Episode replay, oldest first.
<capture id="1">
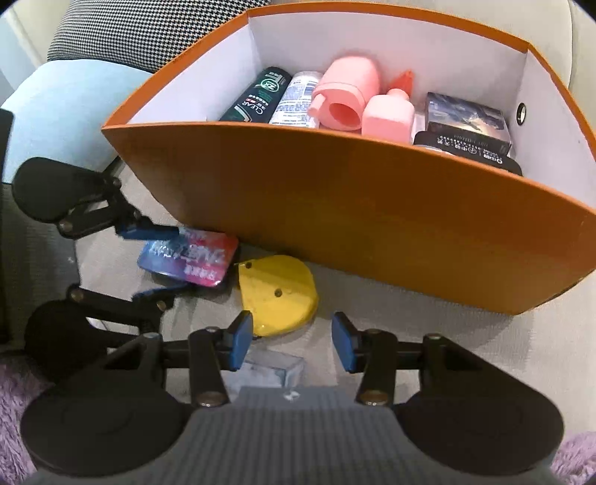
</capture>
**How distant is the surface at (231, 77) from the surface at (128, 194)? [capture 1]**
around 181 mm

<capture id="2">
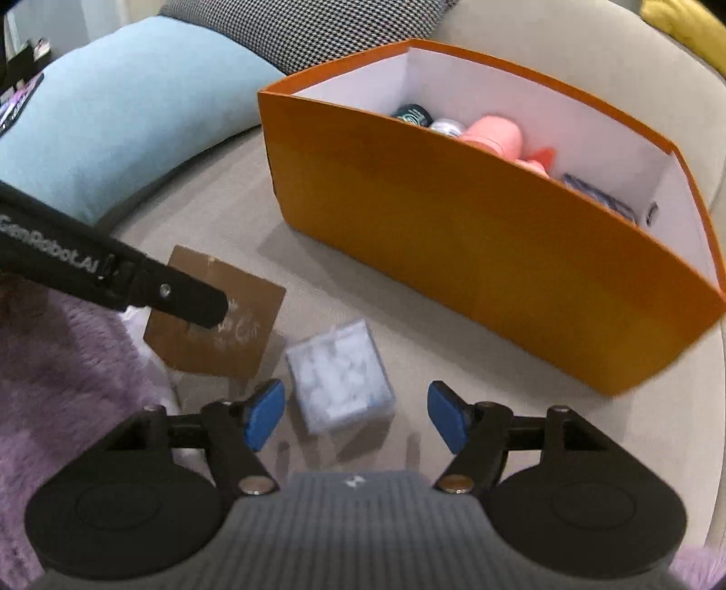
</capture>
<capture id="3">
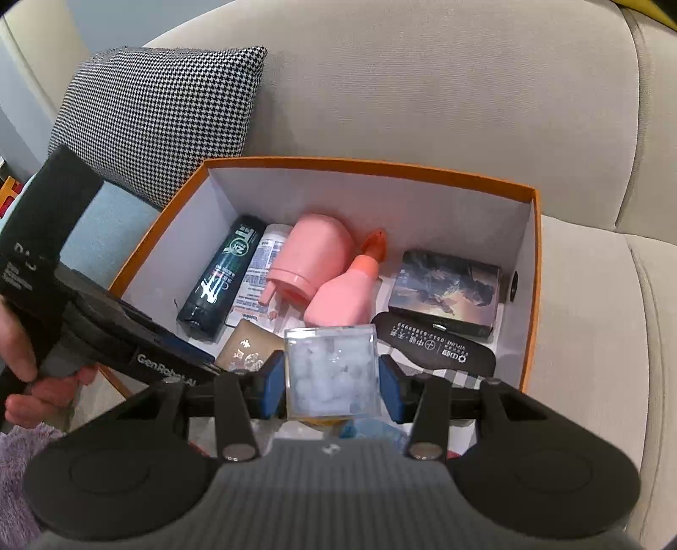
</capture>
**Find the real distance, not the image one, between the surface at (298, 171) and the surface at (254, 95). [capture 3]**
around 184 mm

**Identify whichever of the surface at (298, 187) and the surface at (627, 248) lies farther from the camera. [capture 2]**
the surface at (298, 187)

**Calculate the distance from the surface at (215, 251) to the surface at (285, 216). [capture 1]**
around 79 mm

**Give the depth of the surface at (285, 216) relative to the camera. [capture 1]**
around 149 mm

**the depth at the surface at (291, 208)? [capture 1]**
around 139 mm

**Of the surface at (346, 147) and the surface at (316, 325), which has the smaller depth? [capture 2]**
the surface at (346, 147)

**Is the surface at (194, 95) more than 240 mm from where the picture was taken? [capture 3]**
yep

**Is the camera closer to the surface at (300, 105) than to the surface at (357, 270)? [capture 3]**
nope

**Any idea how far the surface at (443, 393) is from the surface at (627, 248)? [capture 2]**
around 96 mm

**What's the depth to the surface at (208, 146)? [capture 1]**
around 116 mm

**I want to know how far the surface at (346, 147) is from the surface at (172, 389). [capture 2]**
around 180 mm

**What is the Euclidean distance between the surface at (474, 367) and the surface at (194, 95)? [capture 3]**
around 405 mm

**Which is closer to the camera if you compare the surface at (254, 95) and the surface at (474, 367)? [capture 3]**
the surface at (474, 367)

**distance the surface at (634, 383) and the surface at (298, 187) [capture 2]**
around 250 mm

